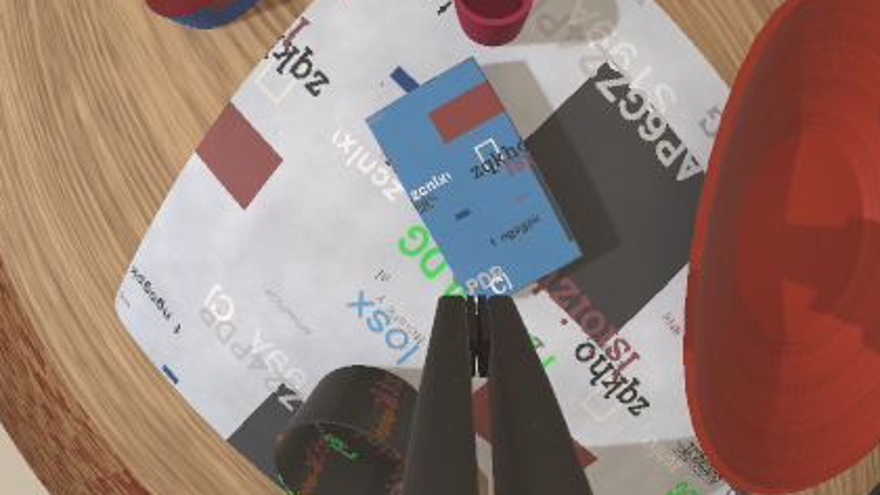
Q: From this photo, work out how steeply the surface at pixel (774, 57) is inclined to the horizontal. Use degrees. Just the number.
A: 50
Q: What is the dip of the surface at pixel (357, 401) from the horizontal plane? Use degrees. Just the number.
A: 90
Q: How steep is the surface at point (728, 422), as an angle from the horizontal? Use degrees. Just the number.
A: 49
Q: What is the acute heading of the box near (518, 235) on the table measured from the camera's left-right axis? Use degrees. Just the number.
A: 60
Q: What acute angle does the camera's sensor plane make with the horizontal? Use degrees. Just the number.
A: 13
